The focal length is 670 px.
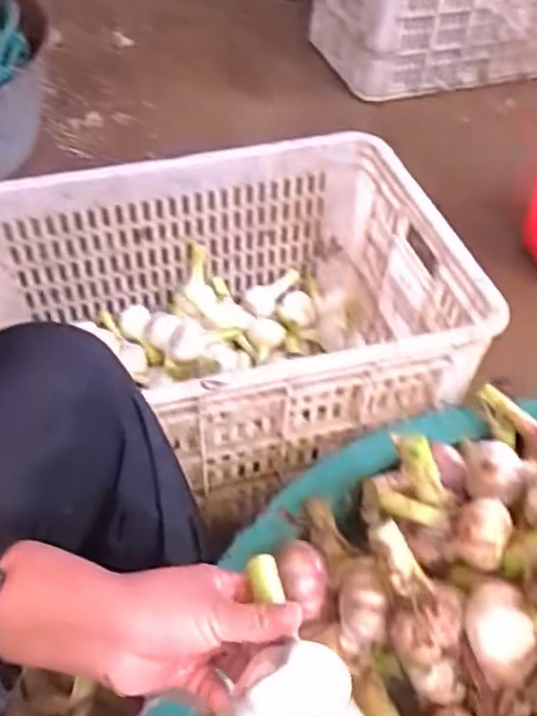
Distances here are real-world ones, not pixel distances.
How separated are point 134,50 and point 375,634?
1596mm

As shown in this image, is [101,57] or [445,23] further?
[101,57]

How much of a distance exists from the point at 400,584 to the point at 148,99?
1331 mm

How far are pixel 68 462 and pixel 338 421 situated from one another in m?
0.323

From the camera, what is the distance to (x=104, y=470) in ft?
1.531

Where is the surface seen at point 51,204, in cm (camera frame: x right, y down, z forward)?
(-25.3, -17.9, 78.3)

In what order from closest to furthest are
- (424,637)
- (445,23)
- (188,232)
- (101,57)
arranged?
(424,637)
(188,232)
(445,23)
(101,57)

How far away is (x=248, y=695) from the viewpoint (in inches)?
13.77

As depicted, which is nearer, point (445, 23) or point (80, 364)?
point (80, 364)

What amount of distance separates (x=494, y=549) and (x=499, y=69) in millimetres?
1348

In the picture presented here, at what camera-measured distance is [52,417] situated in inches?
17.65

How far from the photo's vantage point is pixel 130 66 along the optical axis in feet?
5.515

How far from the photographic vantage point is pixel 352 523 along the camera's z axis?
62.4 centimetres

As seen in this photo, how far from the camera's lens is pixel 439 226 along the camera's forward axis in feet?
2.424

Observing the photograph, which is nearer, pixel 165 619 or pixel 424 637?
pixel 165 619

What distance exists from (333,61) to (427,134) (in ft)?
0.974

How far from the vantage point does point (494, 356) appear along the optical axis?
1.041 metres

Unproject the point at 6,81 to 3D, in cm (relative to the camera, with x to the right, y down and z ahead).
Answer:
(-43.5, -45.7, 111.1)

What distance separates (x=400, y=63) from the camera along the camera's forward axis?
146.6 centimetres

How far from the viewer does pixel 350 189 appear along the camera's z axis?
884 millimetres

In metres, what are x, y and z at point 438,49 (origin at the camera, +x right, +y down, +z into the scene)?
(0.365, -0.664, 1.470)

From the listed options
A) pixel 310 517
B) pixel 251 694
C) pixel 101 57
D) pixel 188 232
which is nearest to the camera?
pixel 251 694

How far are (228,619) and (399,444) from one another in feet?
0.695
